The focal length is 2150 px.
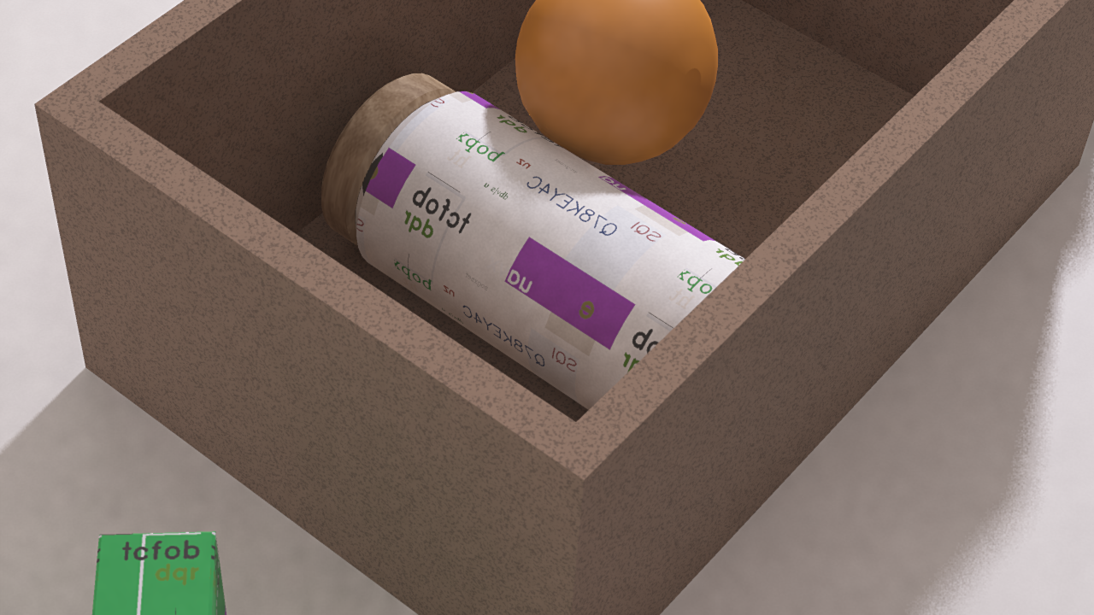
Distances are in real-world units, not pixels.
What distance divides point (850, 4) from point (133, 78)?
291mm

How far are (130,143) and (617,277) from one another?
15.0 cm

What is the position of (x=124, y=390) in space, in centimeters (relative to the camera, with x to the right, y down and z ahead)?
(-13.6, 2.7, 69.2)

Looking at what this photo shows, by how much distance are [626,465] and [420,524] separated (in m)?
0.081

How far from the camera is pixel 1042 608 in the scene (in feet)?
2.155

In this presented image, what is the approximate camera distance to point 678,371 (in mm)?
557

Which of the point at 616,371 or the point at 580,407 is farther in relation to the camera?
the point at 580,407

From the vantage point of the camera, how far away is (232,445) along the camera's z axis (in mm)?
661

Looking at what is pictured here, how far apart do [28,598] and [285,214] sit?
0.523 feet

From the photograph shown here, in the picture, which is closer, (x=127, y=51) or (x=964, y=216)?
(x=127, y=51)

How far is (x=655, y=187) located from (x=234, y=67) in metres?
0.172

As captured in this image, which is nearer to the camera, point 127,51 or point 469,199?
point 127,51

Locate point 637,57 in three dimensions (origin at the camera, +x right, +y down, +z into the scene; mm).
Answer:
(28, -78, 668)

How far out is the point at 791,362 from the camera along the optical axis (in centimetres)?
62.3

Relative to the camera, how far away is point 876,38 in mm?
792

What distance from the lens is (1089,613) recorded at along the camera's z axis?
0.656 meters

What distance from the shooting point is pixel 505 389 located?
21.67 inches

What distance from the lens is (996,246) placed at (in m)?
0.746

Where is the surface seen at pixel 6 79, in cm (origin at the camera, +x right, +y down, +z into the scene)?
(-19.8, -8.3, 78.6)

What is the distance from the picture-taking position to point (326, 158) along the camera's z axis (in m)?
0.729

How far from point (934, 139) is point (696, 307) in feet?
0.329
